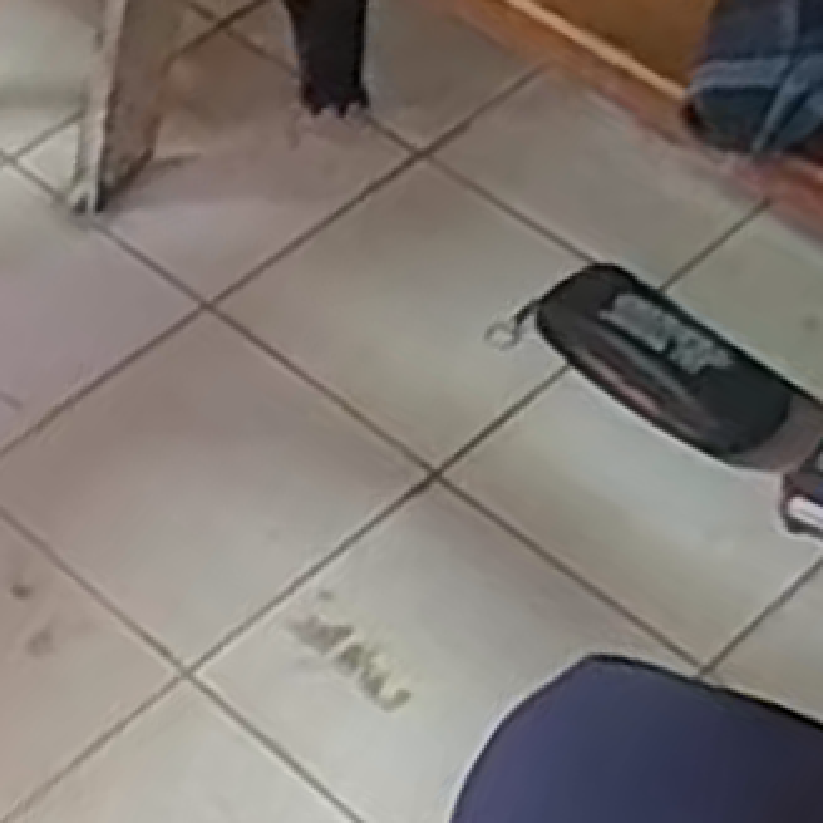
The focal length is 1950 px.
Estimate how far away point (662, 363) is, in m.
1.193
